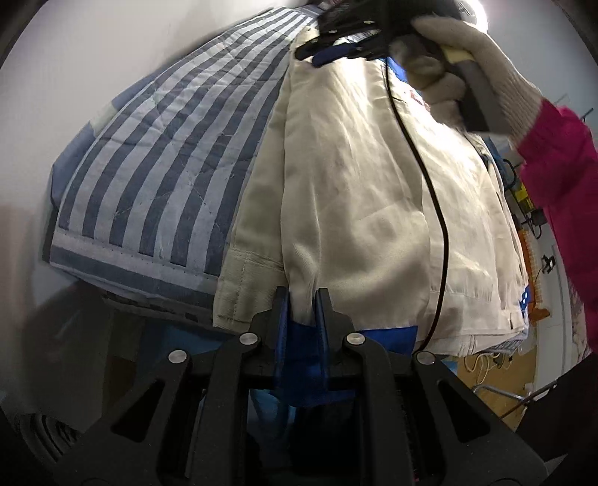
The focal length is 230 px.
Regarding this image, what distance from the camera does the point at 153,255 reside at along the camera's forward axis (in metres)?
0.11

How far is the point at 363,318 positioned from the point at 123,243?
6.07 inches

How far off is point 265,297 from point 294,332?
0.090 ft

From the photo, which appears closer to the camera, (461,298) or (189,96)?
(189,96)

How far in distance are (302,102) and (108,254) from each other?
7.38 inches

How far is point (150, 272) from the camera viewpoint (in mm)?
110

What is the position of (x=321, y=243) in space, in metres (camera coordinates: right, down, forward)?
(0.013, 0.003, 0.139)

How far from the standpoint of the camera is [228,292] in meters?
0.12

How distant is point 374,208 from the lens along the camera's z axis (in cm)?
16.5

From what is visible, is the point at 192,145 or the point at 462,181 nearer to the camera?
the point at 192,145

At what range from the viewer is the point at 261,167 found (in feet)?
0.53

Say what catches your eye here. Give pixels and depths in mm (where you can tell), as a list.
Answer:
- cream jacket (354, 194): 158 mm
- pink sleeve (560, 157)
- striped bed (157, 157): 130 mm
- black cable (429, 180)

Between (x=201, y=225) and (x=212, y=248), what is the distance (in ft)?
0.05

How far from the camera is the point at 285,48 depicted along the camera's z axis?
0.26 meters

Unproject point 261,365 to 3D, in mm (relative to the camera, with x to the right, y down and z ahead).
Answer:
(-13, 42, 67)

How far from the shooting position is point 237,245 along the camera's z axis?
0.14 m

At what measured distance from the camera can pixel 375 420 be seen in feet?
0.14

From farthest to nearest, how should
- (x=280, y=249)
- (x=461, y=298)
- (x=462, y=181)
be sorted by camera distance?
(x=462, y=181) → (x=461, y=298) → (x=280, y=249)
